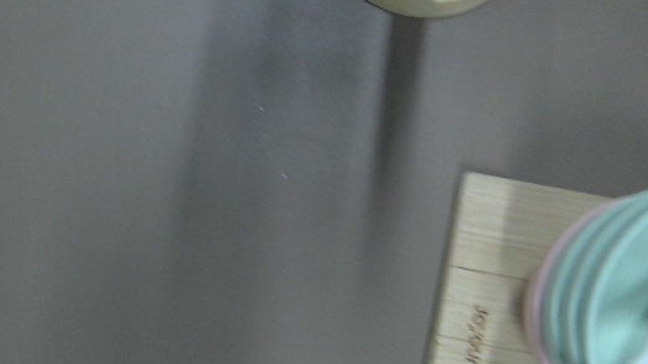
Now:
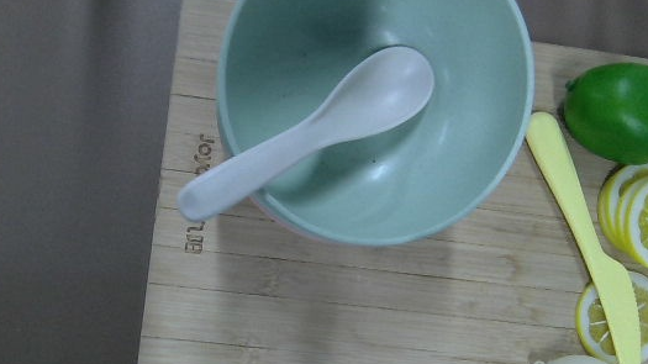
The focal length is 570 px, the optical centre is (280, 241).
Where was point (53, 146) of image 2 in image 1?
[335, 302]
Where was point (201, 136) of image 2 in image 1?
[476, 307]
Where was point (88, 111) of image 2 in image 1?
[368, 273]
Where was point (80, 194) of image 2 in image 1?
[357, 349]
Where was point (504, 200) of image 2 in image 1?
out of view
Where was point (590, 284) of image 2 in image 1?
out of view
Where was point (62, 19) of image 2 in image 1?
[349, 186]
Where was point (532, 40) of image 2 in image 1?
out of view
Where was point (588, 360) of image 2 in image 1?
out of view
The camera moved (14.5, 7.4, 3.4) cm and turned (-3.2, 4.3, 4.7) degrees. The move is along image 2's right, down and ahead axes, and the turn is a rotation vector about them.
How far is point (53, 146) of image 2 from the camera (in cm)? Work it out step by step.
Same point in image 1: (335, 302)
Lens distortion: small
With the camera's turn undone = (335, 302) rotated by (3.2, -4.3, -4.7) degrees = (295, 267)
Shift in x = 295 − 53 = 242 px
Pixels from centre = 295 − 280 = 15 px
Depth = (focal length × move right − pixels from centre × move ahead) ÷ shift = (570 × 14.5 − 15 × 3.4) ÷ 242 = (8265 − 51) ÷ 242 = 8214 ÷ 242 = 33.9 cm
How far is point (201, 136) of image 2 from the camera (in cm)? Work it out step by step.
Same point in image 1: (476, 307)
Lens distortion: small
With the camera's turn undone = (476, 307) rotated by (3.2, -4.3, -4.7) degrees = (432, 260)
Shift in x = 432 − 201 = 231 px
Pixels from centre = 432 − 280 = 152 px
Depth = (focal length × move right − pixels from centre × move ahead) ÷ shift = (570 × 14.5 − 152 × 3.4) ÷ 231 = (8265 − 516.8) ÷ 231 = 7748.2 ÷ 231 = 33.5 cm
